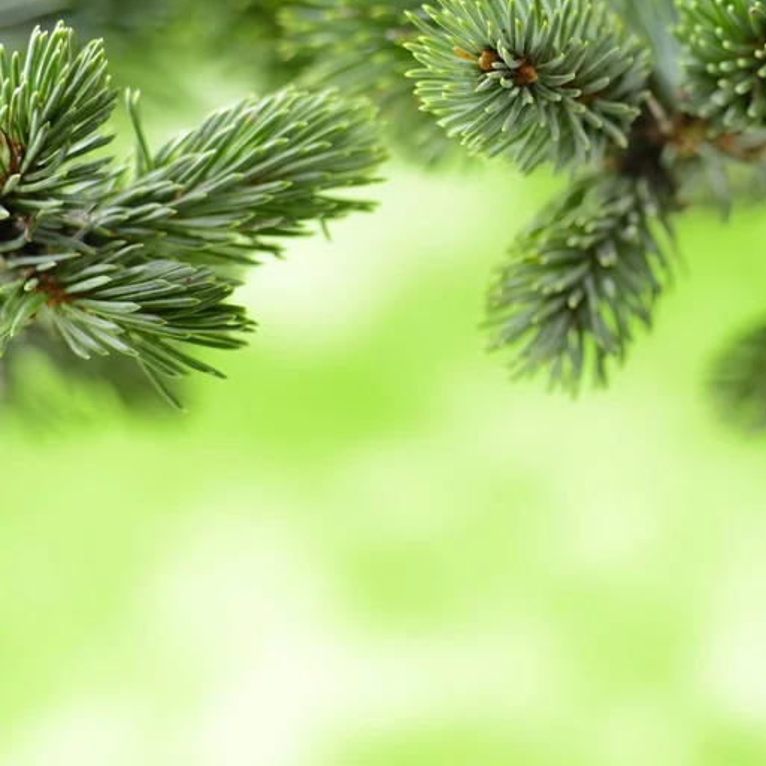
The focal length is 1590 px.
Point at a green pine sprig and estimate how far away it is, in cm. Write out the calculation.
Pixel: (530, 73)
Opposite edges: (408, 44), (641, 103)
Span in pixels = √((641 - 408)² + (103 - 44)²) = 240 px
Physical span ≈ 4.2 cm
Depth = focal length × physical span / span in pixels = 1590 × 4.2 / 240 = 27.8 cm
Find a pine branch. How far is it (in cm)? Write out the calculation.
Pixel: (245, 178)
Opposite edges: (90, 232), (374, 136)
Span in pixels = √((374 - 90)² + (232 - 136)²) = 300 px
Physical span ≈ 5.4 cm
Depth = focal length × physical span / span in pixels = 1590 × 5.4 / 300 = 28.6 cm
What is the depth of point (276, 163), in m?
0.284
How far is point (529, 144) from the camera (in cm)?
28.4
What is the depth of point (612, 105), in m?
0.289
